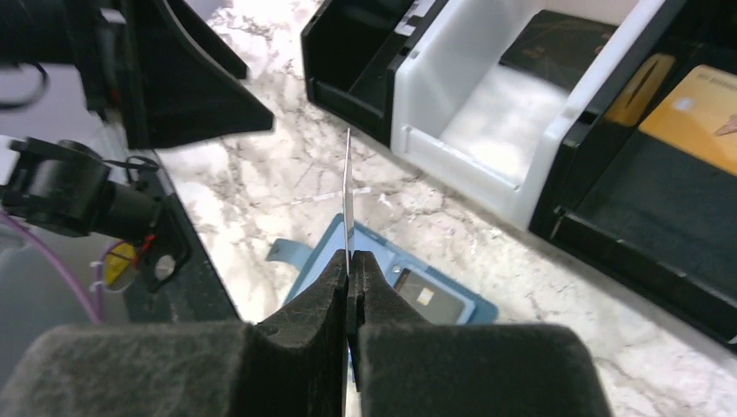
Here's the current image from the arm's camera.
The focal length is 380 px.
Okay, point (468, 126) versus point (274, 40): which one's closer to the camera?
Point (468, 126)

For this photo, is point (433, 282) or point (43, 190) closer to the camera?
Point (433, 282)

Is point (501, 148) nearer than 0.6 m to the camera or not? Write 1 for yes and 0 for no.
1

Which one is more distant from the lens: point (44, 298) or point (442, 270)?
Point (44, 298)

Find the real distance, not the image one, between point (44, 298) and point (274, 40).
0.504 m

I'm wondering how far point (442, 270) is from point (501, 148).
0.103 m

How far is point (468, 126) located from point (43, 190)?
0.393 m

